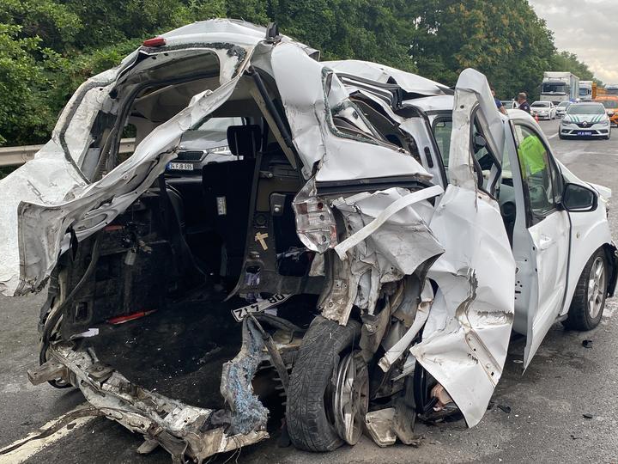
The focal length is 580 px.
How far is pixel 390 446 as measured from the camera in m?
3.11

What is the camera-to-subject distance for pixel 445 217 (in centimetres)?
312

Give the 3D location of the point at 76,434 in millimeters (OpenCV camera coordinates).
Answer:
(-1324, 1155, 3376)

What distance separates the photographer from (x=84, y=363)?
3326mm

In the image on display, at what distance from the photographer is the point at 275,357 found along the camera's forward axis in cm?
305

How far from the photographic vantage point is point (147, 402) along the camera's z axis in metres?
3.04

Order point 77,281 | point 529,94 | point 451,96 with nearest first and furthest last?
point 77,281 < point 451,96 < point 529,94

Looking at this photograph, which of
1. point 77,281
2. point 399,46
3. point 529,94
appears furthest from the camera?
point 529,94

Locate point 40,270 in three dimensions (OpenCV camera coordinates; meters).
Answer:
(-1.19, 0.17, 2.63)

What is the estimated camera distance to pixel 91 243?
3.50 meters

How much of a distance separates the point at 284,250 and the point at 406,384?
107cm

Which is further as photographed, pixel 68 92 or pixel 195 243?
pixel 68 92

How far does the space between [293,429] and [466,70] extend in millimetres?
2386

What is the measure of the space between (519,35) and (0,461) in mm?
49909

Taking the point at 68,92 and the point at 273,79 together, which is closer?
the point at 273,79

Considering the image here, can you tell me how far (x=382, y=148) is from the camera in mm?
2999

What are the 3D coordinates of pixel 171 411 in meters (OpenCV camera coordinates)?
(-0.69, 0.89, 2.93)

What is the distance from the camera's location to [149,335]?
3.81 m

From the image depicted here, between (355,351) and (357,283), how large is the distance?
364 millimetres

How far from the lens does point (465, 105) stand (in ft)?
11.0

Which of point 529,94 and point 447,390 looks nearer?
point 447,390

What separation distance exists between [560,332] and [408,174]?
2655mm

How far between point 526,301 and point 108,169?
2.71 metres
